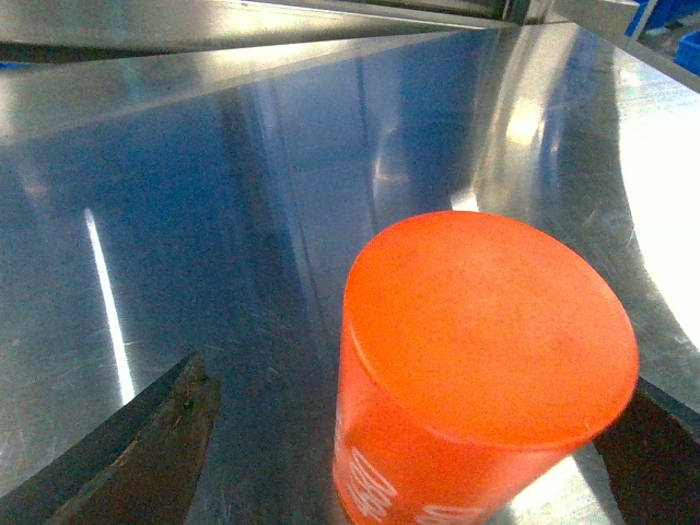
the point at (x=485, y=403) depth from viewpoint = 6.1 centimetres
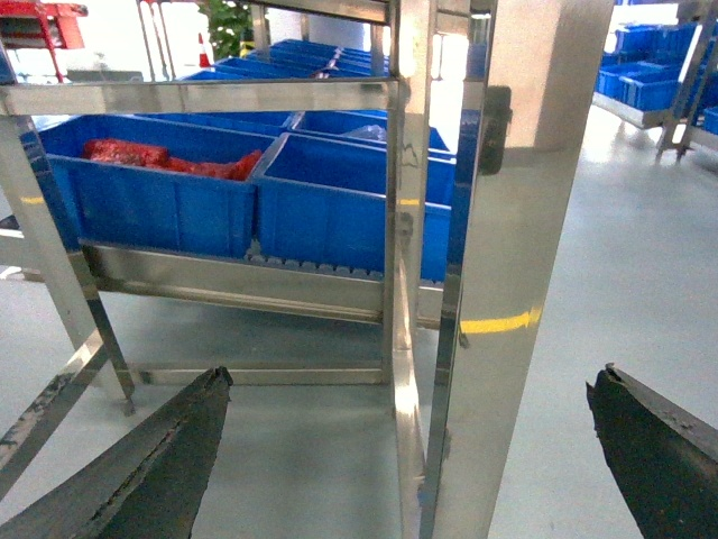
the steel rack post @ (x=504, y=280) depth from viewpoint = 18.6 centimetres
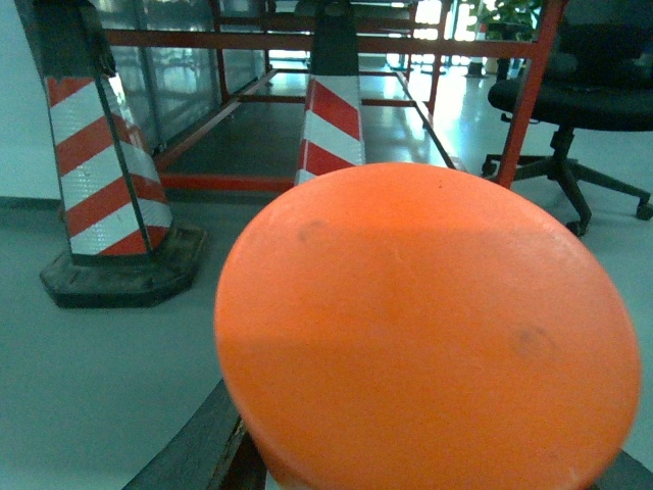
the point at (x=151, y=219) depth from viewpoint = 103.0 centimetres
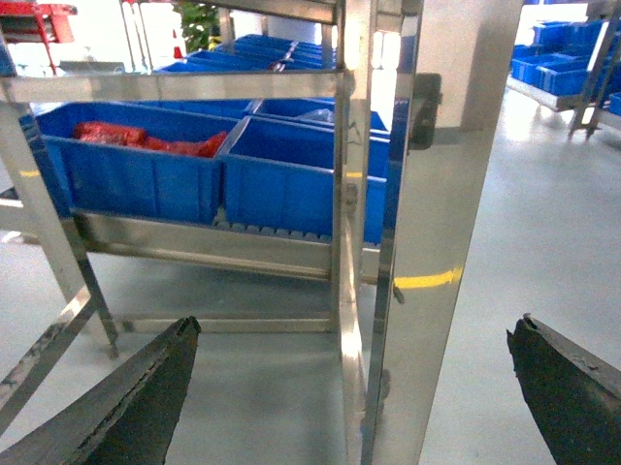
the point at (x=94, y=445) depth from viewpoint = 6.6 centimetres
